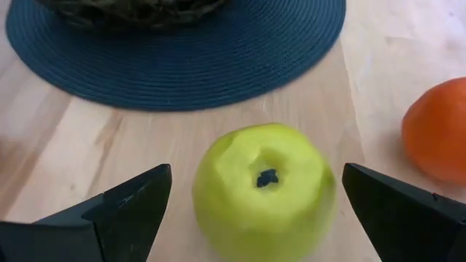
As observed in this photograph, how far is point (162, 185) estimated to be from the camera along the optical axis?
0.313ft

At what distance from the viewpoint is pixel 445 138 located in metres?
0.134

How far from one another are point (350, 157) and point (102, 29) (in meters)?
0.238

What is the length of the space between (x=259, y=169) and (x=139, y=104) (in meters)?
0.130

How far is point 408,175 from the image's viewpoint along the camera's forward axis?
0.555 ft

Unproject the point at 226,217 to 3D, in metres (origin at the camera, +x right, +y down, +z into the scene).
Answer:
(-0.003, 0.035, 0.098)

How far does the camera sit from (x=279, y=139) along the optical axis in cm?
11.2

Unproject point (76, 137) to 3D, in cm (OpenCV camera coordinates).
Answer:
(-11.9, 0.4, 17.8)

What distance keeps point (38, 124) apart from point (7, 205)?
0.203ft

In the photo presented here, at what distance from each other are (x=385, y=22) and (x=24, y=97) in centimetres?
36.1

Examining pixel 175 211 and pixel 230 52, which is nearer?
pixel 175 211

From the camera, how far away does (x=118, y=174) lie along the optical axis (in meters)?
0.164

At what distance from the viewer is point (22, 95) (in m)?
0.195

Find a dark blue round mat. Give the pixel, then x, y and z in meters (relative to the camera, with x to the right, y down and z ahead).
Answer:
(182, 65), at (-0.046, -0.060, 0.211)

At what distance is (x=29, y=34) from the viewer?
0.229m

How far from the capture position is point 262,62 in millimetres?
217

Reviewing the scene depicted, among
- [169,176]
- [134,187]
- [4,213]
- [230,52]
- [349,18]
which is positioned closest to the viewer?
[134,187]

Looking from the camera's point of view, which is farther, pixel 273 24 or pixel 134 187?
pixel 273 24
